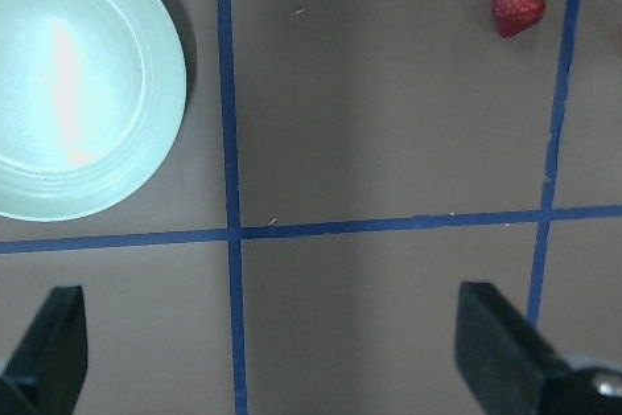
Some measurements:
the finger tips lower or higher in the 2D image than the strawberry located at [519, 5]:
lower
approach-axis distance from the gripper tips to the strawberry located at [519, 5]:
26.0 cm
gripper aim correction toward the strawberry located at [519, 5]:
right 17.0 cm, then up 7.8 cm
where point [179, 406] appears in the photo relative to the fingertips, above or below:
below
